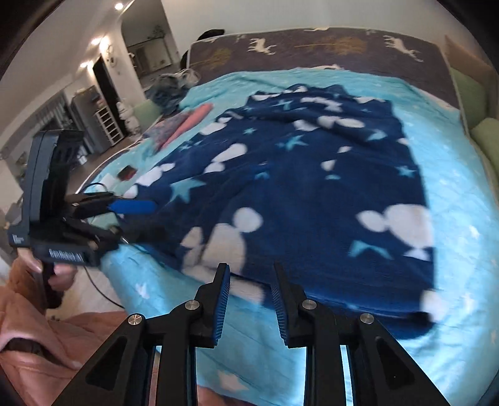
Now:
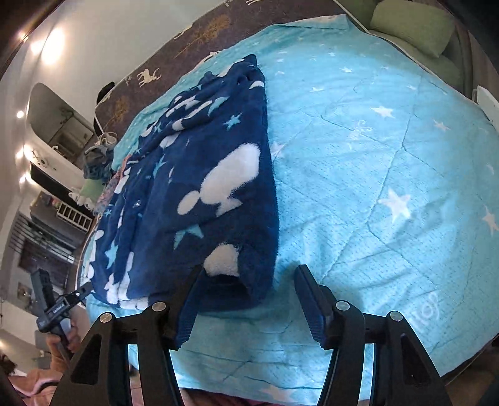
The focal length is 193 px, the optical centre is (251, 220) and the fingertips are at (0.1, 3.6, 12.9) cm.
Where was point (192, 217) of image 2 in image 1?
[378, 238]
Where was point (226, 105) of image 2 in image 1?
[383, 143]
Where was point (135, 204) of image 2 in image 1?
[260, 163]
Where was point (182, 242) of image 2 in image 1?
[364, 256]
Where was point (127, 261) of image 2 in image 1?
[233, 220]
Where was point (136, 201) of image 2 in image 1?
[262, 162]
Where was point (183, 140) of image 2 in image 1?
[327, 138]
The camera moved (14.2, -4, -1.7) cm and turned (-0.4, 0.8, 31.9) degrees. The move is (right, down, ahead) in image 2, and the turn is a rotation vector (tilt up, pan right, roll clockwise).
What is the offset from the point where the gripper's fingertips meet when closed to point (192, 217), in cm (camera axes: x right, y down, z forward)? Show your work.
Match in image 1: (378, 238)
Lens distortion: too large to triangulate
Depth by eye ≈ 16.2 cm
Right of the camera ≈ -5.1 cm
Down from the camera ≈ -0.2 cm
Offset = (right, down, depth) - fingertips = (-5.1, -0.2, 16.2) - (0.1, 3.6, 12.9) = (-5.2, -3.8, 3.3) cm
Between the fingers? no
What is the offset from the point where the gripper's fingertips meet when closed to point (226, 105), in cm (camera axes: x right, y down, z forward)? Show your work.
Match in image 1: (383, 143)
Lens distortion: too large to triangulate
Depth by eye ≈ 24.1 cm
Right of the camera ≈ -3.7 cm
Down from the camera ≈ -16.5 cm
Offset = (right, down, depth) - fingertips = (-3.7, -16.5, 24.1) - (0.1, 3.6, 12.9) = (-3.8, -20.1, 11.2) cm
Between the fingers? no
